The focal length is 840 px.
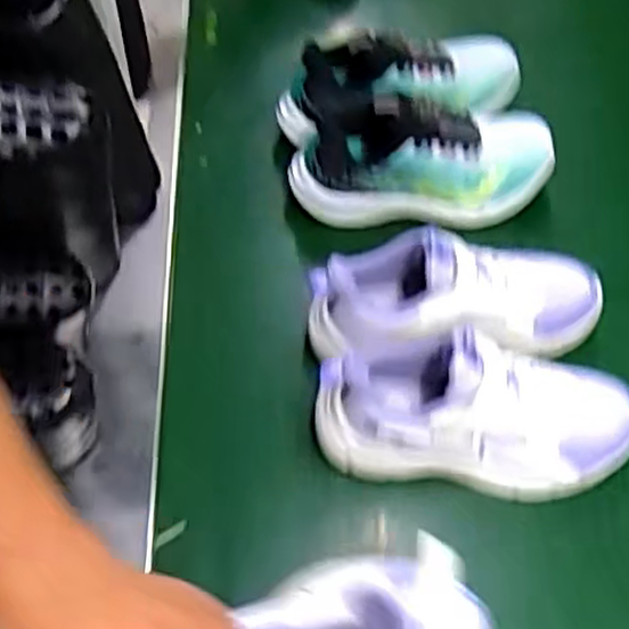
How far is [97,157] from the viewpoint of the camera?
1.879 ft

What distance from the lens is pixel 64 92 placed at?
0.525 meters

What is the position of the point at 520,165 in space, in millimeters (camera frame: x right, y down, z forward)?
(180, -131, 748)

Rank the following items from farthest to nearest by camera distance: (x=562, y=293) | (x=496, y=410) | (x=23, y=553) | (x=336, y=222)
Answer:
(x=336, y=222) > (x=562, y=293) > (x=496, y=410) > (x=23, y=553)

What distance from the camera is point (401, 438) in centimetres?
60.6

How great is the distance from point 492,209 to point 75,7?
400 mm

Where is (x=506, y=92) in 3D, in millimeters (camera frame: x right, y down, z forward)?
(185, -214, 823)

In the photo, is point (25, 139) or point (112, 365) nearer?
point (25, 139)

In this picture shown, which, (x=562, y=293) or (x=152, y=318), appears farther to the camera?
(x=152, y=318)

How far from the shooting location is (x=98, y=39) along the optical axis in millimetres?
583

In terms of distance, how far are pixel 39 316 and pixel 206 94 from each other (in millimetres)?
392

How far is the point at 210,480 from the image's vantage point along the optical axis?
88.3 cm

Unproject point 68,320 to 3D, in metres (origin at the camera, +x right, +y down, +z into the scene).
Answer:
(-0.167, 0.004, 0.568)

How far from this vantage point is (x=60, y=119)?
1.733ft

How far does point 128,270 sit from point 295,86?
0.760ft

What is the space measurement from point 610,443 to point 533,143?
0.277 meters

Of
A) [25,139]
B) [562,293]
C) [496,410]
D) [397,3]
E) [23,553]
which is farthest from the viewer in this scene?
[397,3]

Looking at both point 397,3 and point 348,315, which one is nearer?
point 348,315

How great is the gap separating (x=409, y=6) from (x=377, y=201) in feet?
1.195

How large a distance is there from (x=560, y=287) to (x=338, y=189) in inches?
8.24

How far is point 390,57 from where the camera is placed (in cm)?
76.1

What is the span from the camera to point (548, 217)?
4.048ft

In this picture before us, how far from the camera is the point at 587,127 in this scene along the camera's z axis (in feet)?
3.804
